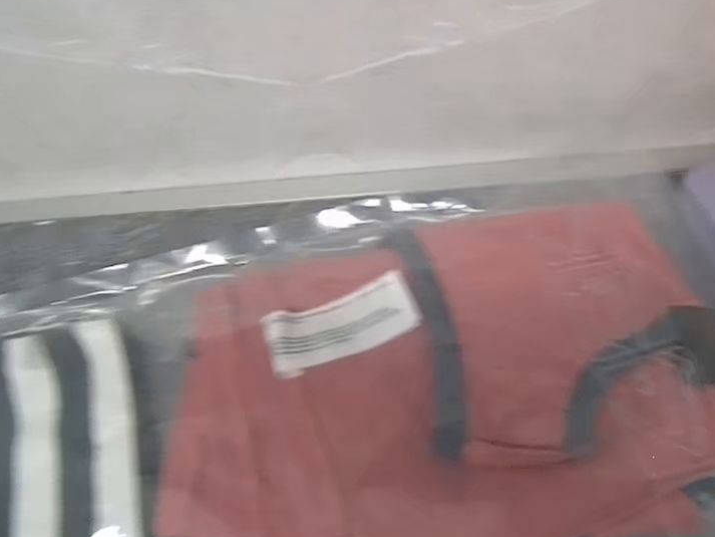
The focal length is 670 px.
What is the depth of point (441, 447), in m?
0.325
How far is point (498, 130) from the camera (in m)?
0.461
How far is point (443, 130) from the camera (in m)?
0.459
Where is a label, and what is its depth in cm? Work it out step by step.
Position in the image: (347, 327)
Endpoints: (270, 349), (412, 299)
Size in pixels = sqrt((412 - 270)**2 + (349 - 299)**2) = 151 px
Physical size ~ 8.2 cm
Distance = focal length * physical size / size in pixels = 670 * 8.2 / 151 = 36.4 cm
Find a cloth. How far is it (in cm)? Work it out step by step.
Position in the image: (374, 482)
Endpoints: (159, 501), (709, 322)
Size in pixels = sqrt((709 - 159)**2 + (501 - 322)**2) = 578 px
Physical size ~ 28.9 cm
Distance = focal length * physical size / size in pixels = 670 * 28.9 / 578 = 33.5 cm
